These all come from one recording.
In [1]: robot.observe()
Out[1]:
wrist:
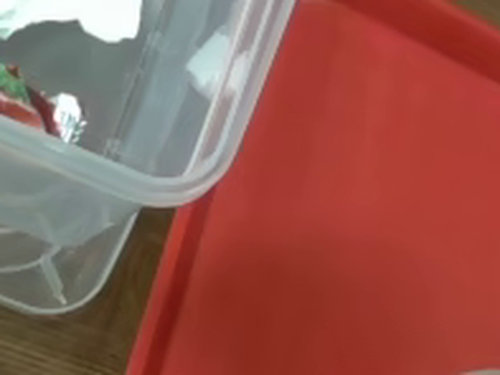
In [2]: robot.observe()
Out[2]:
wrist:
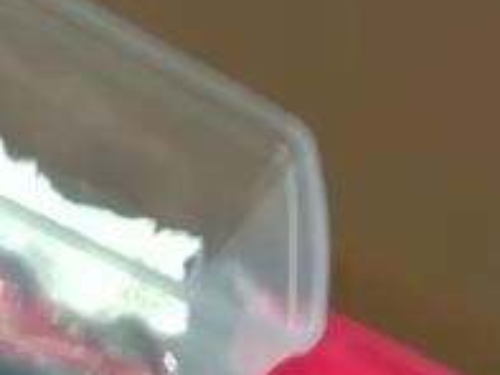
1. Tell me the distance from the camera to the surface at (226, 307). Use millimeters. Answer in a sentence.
It's about 289 mm away.
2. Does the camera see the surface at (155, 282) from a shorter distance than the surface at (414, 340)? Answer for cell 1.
yes
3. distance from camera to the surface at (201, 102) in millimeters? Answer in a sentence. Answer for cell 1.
It's 211 mm away.
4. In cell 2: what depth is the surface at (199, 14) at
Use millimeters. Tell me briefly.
Somewhere near 561 mm.
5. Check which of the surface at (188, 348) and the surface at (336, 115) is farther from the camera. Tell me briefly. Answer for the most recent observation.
The surface at (336, 115), by depth.
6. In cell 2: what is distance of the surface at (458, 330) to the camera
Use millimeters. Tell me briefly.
613 mm or so.
